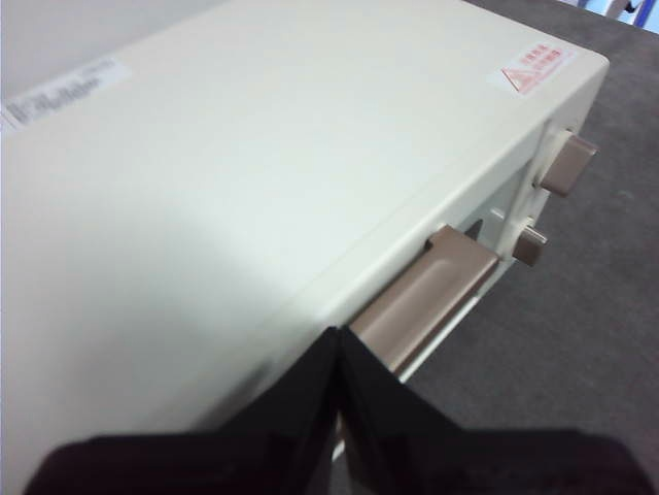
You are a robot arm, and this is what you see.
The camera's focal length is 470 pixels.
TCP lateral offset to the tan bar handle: 2.2 cm to the right.
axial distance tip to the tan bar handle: 4.6 cm.
